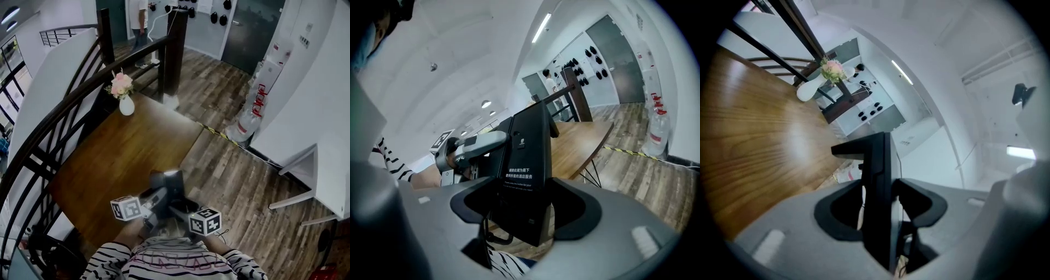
Distance (the surface at <576, 107>, the surface at <578, 86>): 36 cm
camera range to the surface at <572, 110>: 113 cm
distance from the surface at <466, 70> to the surface at <457, 103>: 204 cm
nearer item, the surface at <556, 147> vs the surface at <578, 86>: the surface at <556, 147>
measured distance the surface at <572, 110> to the surface at <556, 146>: 92 cm
